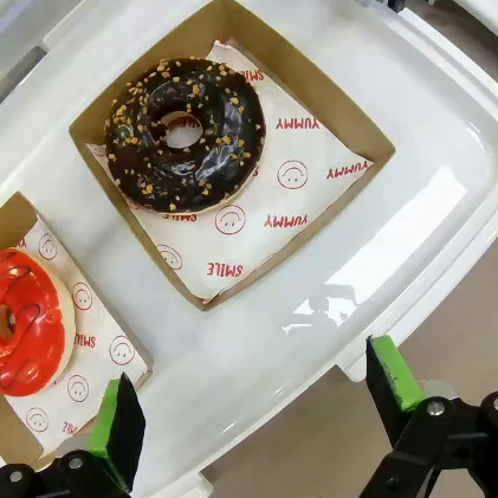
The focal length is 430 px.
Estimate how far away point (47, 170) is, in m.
0.276
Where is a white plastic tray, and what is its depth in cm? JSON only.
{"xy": [373, 275], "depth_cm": 22.3}
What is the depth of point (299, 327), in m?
0.228
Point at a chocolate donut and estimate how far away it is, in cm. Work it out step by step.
Pixel: (165, 178)
Edges: (107, 139), (264, 132)
Span in the image = √((264 - 107)² + (139 - 132)²) = 157 px
Actual span ≈ 8.8 cm
Depth = focal length × actual span / span in the image = 430 × 8.8 / 157 = 24.1 cm
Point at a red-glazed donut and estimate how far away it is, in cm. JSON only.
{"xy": [18, 366], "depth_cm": 23.4}
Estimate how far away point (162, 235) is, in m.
0.251
